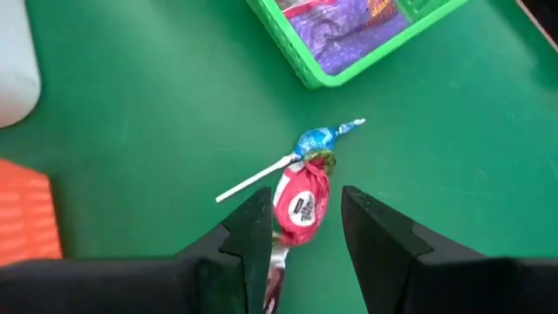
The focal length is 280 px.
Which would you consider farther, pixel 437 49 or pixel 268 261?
pixel 437 49

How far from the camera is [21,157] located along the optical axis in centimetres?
16.7

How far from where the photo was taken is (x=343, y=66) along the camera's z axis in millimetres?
163

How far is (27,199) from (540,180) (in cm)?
30.2

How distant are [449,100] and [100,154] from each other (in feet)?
0.738

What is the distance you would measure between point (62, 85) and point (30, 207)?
7.6 centimetres

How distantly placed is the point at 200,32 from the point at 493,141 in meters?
0.206

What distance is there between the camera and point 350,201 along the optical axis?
0.308 feet

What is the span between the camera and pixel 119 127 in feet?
0.565

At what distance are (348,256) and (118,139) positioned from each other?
0.157 metres

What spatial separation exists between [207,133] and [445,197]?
0.157 m

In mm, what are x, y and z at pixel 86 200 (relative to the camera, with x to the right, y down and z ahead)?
(-113, 26, 167)

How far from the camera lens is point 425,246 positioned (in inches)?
2.46

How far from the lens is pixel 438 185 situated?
0.182 m

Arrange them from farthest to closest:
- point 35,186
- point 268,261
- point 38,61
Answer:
point 38,61, point 35,186, point 268,261

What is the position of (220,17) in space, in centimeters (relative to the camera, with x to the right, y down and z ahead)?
(-3.7, -9.0, 18.4)

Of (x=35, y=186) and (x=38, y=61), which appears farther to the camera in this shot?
(x=38, y=61)

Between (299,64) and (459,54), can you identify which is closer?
(299,64)

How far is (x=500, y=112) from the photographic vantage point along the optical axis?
0.190m

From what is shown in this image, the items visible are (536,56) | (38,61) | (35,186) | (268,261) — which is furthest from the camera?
(536,56)

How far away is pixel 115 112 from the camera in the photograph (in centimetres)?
17.3

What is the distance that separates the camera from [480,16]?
0.645 ft

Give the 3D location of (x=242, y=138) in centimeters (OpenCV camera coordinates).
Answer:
(-2.1, -1.2, 17.6)
